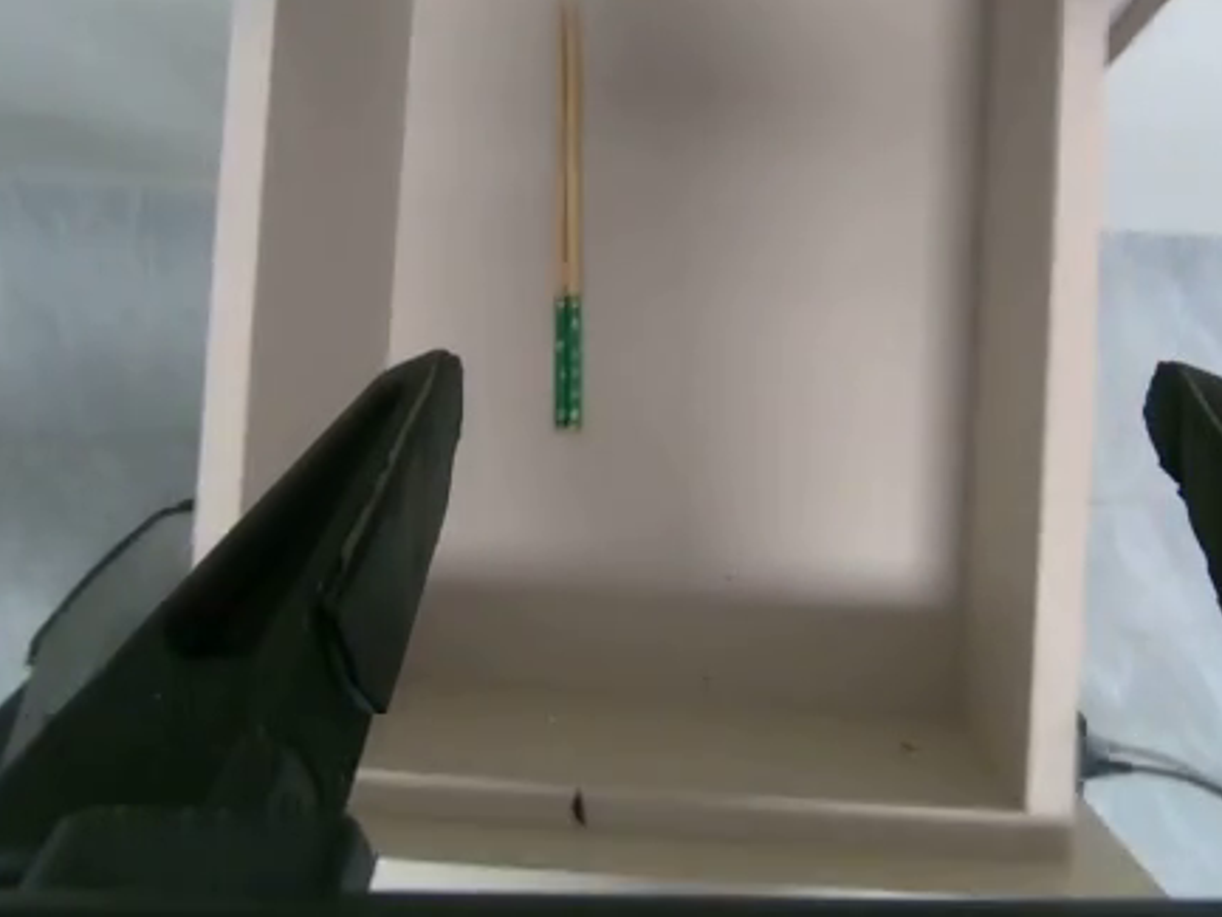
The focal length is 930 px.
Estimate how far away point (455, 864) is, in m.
0.334
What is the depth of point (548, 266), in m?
0.490
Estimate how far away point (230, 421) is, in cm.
35.7
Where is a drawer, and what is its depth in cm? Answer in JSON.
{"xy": [743, 664], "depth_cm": 49.7}
